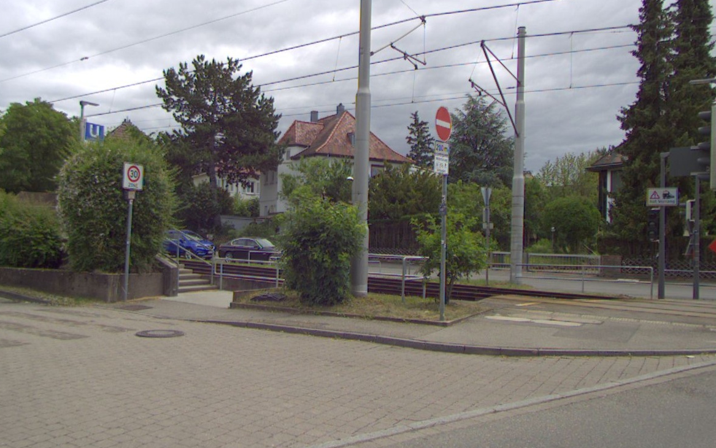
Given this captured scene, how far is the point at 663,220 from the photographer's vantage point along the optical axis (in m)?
30.2

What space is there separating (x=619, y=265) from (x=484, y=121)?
29.5m

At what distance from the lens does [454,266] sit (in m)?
12.5

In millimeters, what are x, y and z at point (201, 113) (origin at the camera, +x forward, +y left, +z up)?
(50326, 13367, 9085)

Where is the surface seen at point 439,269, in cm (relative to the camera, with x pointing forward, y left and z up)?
(1257, -160, -89)

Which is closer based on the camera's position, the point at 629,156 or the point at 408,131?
the point at 629,156

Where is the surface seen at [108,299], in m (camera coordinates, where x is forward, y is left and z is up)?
(13.23, 5.71, -1.66)

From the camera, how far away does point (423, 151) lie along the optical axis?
58.3 meters

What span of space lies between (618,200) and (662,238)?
8.36 ft

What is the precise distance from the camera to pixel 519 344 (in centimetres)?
883

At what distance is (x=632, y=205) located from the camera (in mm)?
30937

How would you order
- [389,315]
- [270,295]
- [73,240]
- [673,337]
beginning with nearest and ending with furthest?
1. [673,337]
2. [389,315]
3. [270,295]
4. [73,240]

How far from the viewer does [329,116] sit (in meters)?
50.3

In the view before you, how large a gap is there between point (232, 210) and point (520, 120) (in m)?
36.9

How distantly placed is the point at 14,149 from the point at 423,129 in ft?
150

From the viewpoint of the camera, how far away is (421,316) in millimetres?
10841

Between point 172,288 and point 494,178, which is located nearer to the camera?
point 172,288

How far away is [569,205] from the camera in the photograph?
3996 cm

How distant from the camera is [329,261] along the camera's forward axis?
39.1ft

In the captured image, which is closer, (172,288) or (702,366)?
(702,366)

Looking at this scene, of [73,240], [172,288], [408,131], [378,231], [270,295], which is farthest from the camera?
[408,131]

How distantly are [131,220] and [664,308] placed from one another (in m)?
11.8

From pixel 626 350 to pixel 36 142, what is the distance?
7210cm
